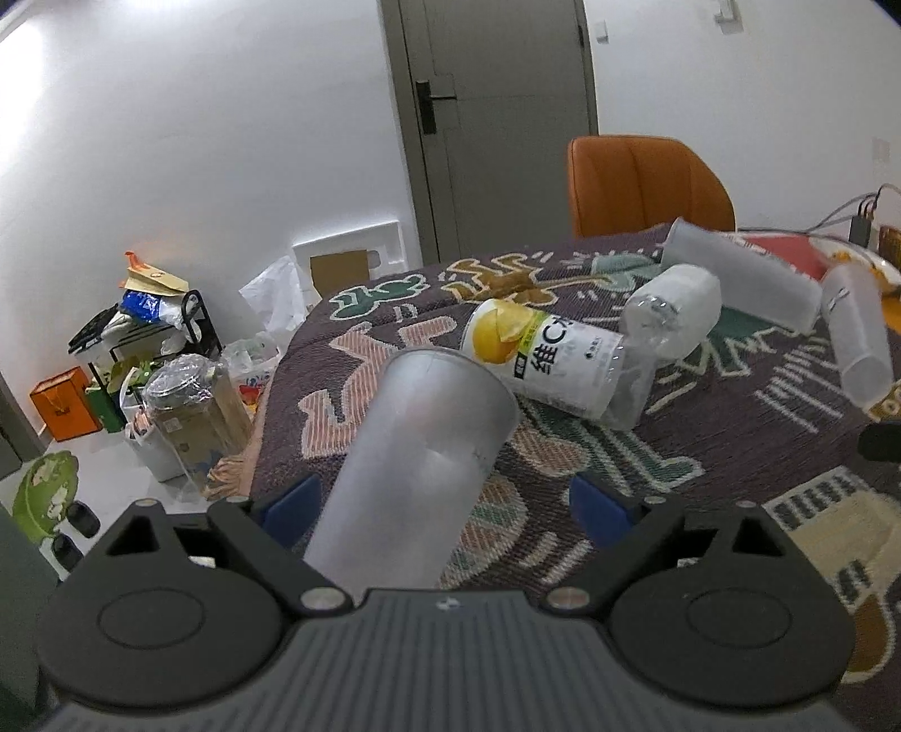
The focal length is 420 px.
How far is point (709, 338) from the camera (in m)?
0.330
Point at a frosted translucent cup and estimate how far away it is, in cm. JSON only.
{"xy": [439, 420], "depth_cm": 20.0}
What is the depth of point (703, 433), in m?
0.247
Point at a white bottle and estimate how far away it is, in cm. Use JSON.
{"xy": [670, 313], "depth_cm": 27.6}
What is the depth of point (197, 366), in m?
1.104
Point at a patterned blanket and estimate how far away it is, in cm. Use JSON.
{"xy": [752, 418], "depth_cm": 24.7}
